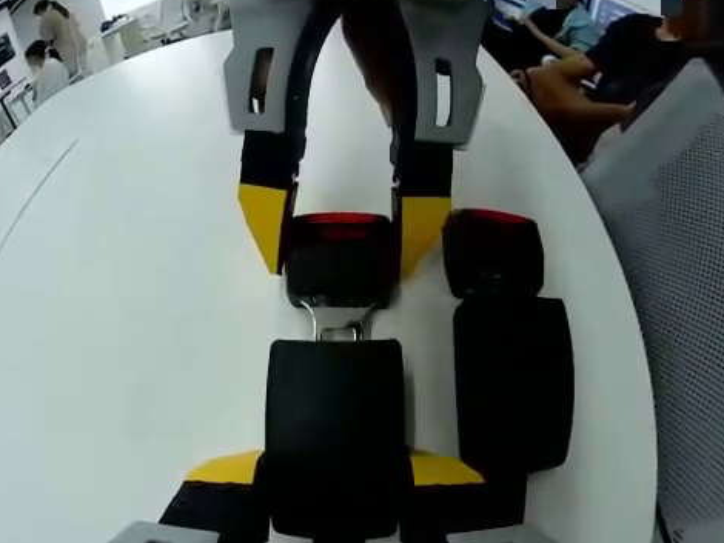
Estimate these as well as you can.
Operator: For the point at (173, 428) and the point at (583, 179), which is farther from the camera?
Robot: The point at (583, 179).
Operator: Roughly how far is the point at (120, 514) from the point at (273, 389) in the actual scene?
Robot: 4.3 inches.
Operator: The point at (301, 331): more than 4 inches from the lens or not? (yes/no)
Robot: Yes.
Operator: At what distance from the camera does the point at (74, 119) appear?
Robot: 12.3 inches.
Operator: How far away from the viewer does the point at (273, 389) sit?
Robot: 4.3 inches.
Operator: Find the depth of the point at (120, 514).
Robot: 3.6 inches.
